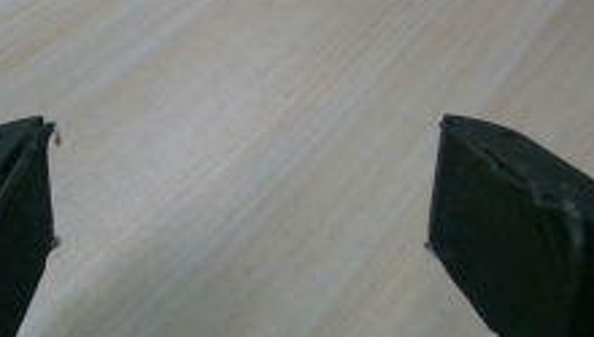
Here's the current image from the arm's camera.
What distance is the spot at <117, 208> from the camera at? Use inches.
I'd estimate 5.4 inches.
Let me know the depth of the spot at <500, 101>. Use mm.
About 186 millimeters.
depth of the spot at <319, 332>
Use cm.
It's about 13.7 centimeters away.
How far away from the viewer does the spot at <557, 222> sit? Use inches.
Somewhere near 2.9 inches.
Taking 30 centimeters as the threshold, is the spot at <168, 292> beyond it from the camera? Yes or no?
no
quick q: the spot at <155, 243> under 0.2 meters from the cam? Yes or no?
yes
